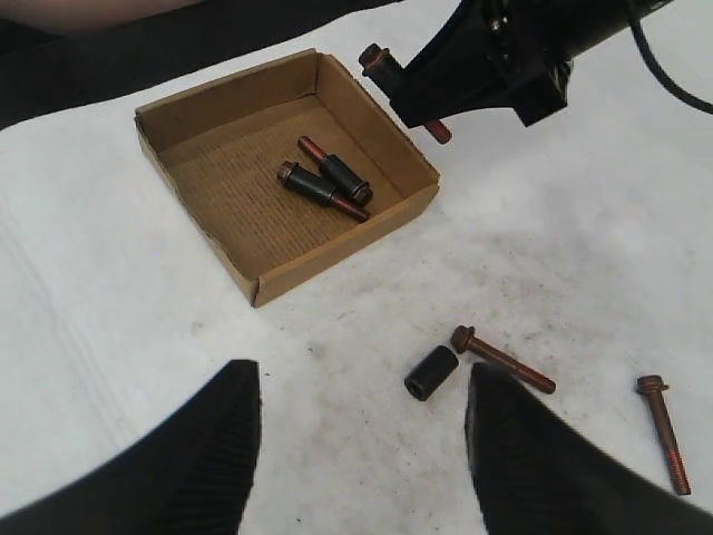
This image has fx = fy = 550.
Between the white bench @ x=135, y=369 and the spot at pixel x=369, y=164, the more distant from the lens is the spot at pixel x=369, y=164.
Looking through the camera, the loose bolt @ x=501, y=359 is about 14.2 inches away.
The photo places the loose sleeve @ x=431, y=373 at a depth of 13.4 inches.
Along the optical axis, the spot at pixel x=536, y=135 is offset behind the spot at pixel x=150, y=135 by 4.3 inches.
The spot at pixel x=133, y=292 sits 13.5 inches from the camera.
In this image, the depth of the spot at pixel x=465, y=456 is roughly 13.1 inches.
The spot at pixel x=422, y=427 is at a depth of 13.2 inches.
As the crow flies, the loose bolt @ x=501, y=359 to the white bench @ x=135, y=369 is 8.9 inches.
